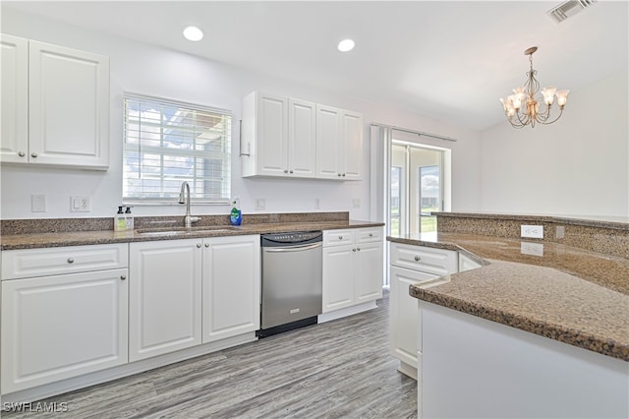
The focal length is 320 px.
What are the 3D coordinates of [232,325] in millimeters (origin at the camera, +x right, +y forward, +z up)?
(-657, 2551, -925)

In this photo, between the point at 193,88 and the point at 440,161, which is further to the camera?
the point at 440,161

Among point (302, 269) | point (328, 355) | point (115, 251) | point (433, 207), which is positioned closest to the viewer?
point (115, 251)

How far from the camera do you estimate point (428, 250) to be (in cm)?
199

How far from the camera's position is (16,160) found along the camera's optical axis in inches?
79.0

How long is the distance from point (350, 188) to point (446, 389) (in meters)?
3.33

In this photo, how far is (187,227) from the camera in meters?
2.84

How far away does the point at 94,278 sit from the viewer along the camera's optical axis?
2004mm

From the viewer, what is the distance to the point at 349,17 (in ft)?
8.93

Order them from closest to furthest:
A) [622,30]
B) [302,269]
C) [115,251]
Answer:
[115,251] → [302,269] → [622,30]

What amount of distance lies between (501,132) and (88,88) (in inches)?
238

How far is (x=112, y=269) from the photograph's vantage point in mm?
2059

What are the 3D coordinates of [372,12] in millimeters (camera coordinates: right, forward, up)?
(494, 2691, 1665)

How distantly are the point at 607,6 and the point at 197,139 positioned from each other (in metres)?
4.19

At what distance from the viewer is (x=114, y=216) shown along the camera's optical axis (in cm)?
259

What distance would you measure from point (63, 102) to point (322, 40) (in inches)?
83.7

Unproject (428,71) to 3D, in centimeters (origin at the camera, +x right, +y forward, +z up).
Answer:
(134, 375, 162)

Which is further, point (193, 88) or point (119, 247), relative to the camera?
point (193, 88)

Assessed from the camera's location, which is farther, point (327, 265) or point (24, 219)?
point (327, 265)

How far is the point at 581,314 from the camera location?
0.71 metres

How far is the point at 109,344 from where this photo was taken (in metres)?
2.05

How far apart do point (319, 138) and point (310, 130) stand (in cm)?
15

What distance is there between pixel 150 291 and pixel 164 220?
0.80 m
